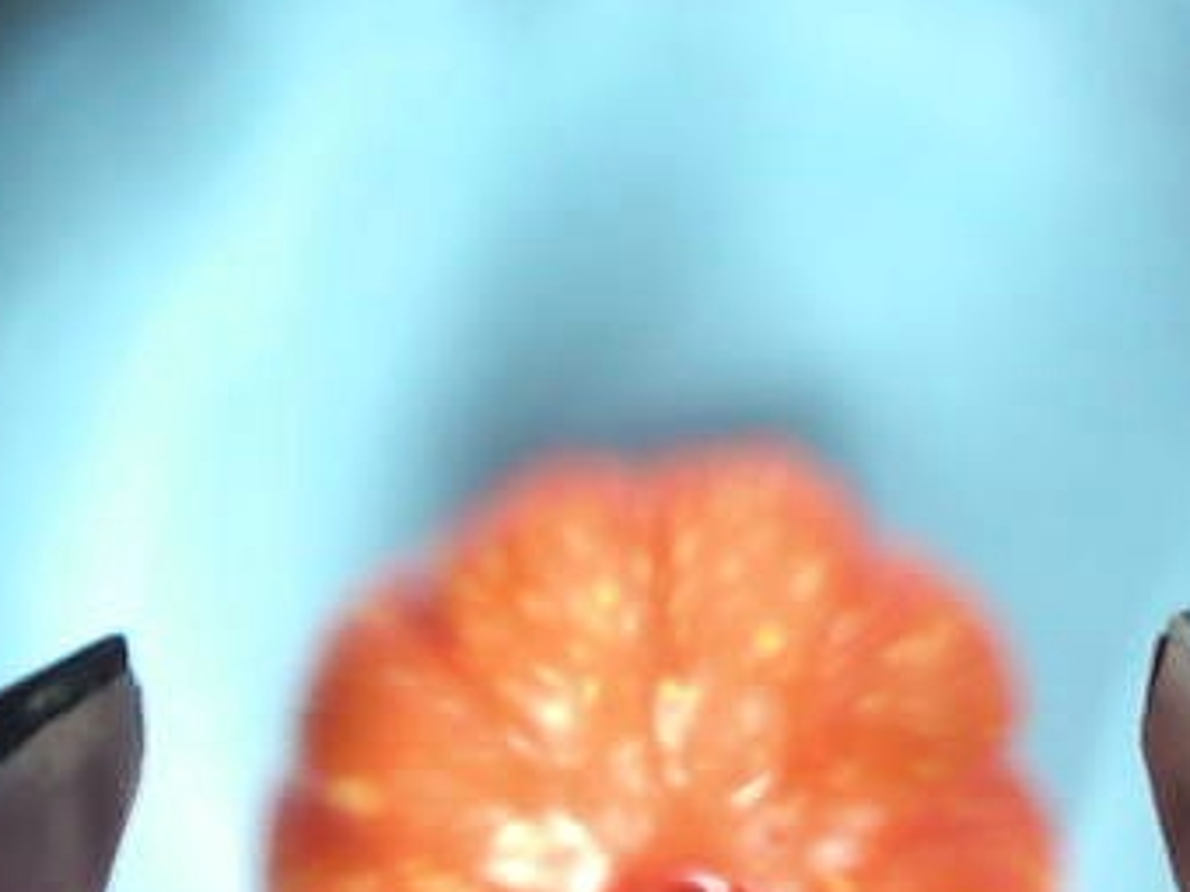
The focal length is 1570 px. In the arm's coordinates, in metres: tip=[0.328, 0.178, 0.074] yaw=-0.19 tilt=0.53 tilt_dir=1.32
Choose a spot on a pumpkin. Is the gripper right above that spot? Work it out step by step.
Pumpkin: pixel (673, 851)
Spot straight below the gripper: (645, 676)
Error right in the picture: about 0.003 m
Error up in the picture: about -0.016 m
Picture right, in the arm's axes = (cos(yaw), sin(yaw)) = (cos(-0.19), sin(-0.19)) = (0.982, -0.189)
Picture up, in the arm's axes = (-sin(yaw), cos(yaw)) = (0.189, 0.982)
Move = error right * picture right + error up * picture up = 0.003 * (0.982, -0.189) + (-0.016) * (0.189, 0.982) = (0.000, -0.016) m
Target = tip + move = (0.328, 0.178) + (0.000, -0.016) = (0.328, 0.162) m
Distance to move = sqrt(0.000^2 + (-0.016)^2) = 0.016 m
Lined up (within 0.02 m)? 0.016 < 0.02, so yes
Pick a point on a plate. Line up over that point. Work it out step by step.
Plate: pixel (656, 134)
Spot straight below the gripper: (645, 676)
Error right in the picture: about 0.002 m
Error up in the picture: about 0.064 m
Picture right, in the arm's axes = (cos(yaw), sin(yaw)) = (cos(-0.19), sin(-0.19)) = (0.982, -0.189)
Picture up, in the arm's axes = (-sin(yaw), cos(yaw)) = (0.189, 0.982)
Move = error right * picture right + error up * picture up = 0.002 * (0.982, -0.189) + 0.064 * (0.189, 0.982) = (0.014, 0.062) m
Target = tip + move = (0.328, 0.178) + (0.014, 0.062) = (0.342, 0.240) m
Distance to move = sqrt(0.014^2 + 0.062^2) = 0.064 m
Lined up to begin with (within 0.02 m)? 0.064 >= 0.02, so no
